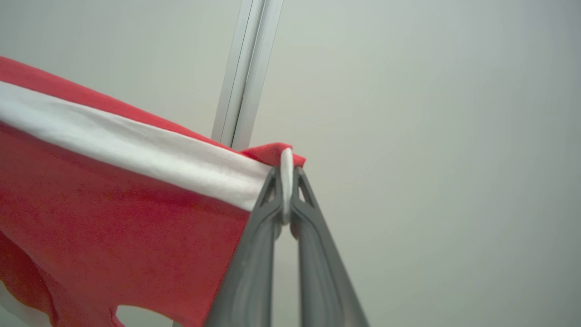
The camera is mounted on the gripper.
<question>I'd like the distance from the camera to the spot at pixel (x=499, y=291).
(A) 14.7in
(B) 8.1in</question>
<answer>(A)</answer>
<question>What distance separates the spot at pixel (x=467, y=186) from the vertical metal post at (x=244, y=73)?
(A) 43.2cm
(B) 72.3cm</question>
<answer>(A)</answer>
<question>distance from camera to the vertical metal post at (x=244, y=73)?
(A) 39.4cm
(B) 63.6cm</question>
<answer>(A)</answer>
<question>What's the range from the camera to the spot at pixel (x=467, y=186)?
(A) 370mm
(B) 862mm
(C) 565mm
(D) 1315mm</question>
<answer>(A)</answer>
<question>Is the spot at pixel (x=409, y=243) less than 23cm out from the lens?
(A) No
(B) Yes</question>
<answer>(A)</answer>
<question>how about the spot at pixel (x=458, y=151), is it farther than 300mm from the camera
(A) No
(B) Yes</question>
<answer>(B)</answer>
